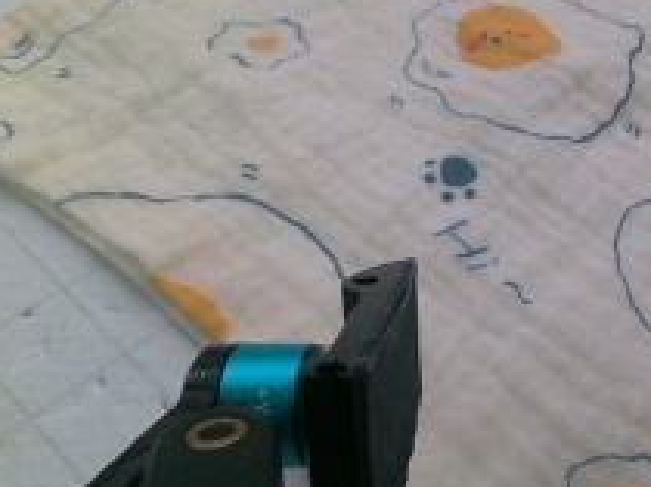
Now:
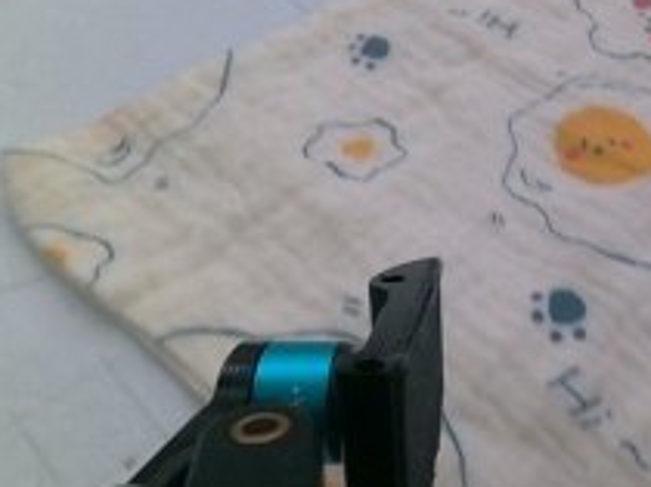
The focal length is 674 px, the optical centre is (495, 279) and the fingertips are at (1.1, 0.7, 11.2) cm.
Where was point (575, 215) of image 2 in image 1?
[470, 94]
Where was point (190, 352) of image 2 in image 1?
[89, 212]
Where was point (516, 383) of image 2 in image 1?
[405, 233]
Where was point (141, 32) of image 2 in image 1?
out of view
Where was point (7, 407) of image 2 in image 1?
out of view
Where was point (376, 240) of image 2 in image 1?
[276, 116]
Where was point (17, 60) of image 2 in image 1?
out of view
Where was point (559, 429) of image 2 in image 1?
[445, 271]
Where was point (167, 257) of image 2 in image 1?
[68, 134]
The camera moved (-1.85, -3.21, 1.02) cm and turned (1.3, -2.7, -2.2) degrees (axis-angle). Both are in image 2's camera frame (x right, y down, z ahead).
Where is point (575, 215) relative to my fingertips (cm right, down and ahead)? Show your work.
Same point in image 1: (470, 94)
Lens distortion: small
Without the rotation = (470, 94) rotated by (-1.3, 2.7, 2.2) degrees = (509, 110)
Disparity in y = 110 - 215 = -105 px
Pixels from centre = 110 - 279 = -169 px
Depth = (focal length × move down - pixels from centre × move ahead) / disparity = (674 × (-3.21) - (-169) × 1.02) / (-105) = (-2163.54 - (-172.38)) / (-105) = -1991.16 / (-105) = 19.0 cm
Right of the camera = (x - centre x) × depth / focal length = (575 - 495) × 19.0 / 674 = 2.3 cm
Down from the camera = (y - centre y) × depth / focal length = (215 - 279) × 19.0 / 674 = -1.8 cm
From the fingertips = (right, down, depth) - fingertips = (2.3, -1.8, 19.0) - (1.1, 0.7, 11.2) = (1.2, -2.5, 7.8) cm
Would the fingertips close on that exact spot? no
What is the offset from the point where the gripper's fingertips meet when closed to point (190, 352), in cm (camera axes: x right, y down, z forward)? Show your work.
Same point in image 1: (89, 212)
Lens distortion: small
Without the rotation = (89, 212) rotated by (-1.3, 2.7, 2.2) degrees = (134, 214)
Disparity in y = 214 - 352 = -138 px
Pixels from centre = 214 - 279 = -65 px
Depth = (focal length × move down - pixels from centre × move ahead) / disparity = (674 × (-3.21) - (-65) × 1.02) / (-138) = (-2163.54 - (-66.3)) / (-138) = -2097.24 / (-138) = 15.2 cm
Right of the camera = (x - centre x) × depth / focal length = (190 - 495) × 15.2 / 674 = -6.9 cm
Down from the camera = (y - centre y) × depth / focal length = (352 - 279) × 15.2 / 674 = 1.6 cm
From the fingertips = (right, down, depth) - fingertips = (-6.9, 1.6, 15.2) - (1.1, 0.7, 11.2) = (-8.0, 0.9, 4.0) cm
Would the fingertips close on that exact spot? no
